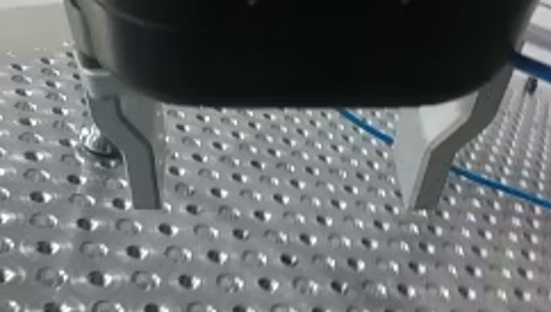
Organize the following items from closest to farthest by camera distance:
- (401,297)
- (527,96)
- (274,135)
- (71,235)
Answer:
(71,235), (401,297), (274,135), (527,96)

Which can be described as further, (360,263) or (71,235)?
(360,263)

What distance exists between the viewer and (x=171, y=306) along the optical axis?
0.20 meters

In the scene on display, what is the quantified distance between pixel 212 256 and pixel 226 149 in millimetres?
86

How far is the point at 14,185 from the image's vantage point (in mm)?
230

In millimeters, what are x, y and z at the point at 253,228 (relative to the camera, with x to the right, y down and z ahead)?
(-8, 27, 257)

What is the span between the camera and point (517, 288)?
0.29 metres

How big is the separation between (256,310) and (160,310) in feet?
0.10

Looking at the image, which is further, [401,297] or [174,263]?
[401,297]

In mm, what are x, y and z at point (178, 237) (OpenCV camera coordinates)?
(-33, 28, 235)

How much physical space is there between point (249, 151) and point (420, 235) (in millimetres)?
84

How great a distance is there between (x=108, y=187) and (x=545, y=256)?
7.85 inches

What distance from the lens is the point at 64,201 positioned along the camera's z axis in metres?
0.23

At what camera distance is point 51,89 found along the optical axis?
0.31 metres

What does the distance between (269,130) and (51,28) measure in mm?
138

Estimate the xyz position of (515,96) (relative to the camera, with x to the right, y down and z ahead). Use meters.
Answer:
(0.199, -0.049, 0.591)

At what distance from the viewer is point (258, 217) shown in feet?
0.89

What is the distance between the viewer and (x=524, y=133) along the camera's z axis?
1.630 ft

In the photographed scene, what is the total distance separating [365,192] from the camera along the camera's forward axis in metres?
0.32

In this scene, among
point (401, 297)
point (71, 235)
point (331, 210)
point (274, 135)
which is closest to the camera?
point (71, 235)

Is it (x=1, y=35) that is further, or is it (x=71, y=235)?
(x=1, y=35)

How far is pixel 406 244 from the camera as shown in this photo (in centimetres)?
28.7

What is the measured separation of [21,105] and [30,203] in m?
0.08
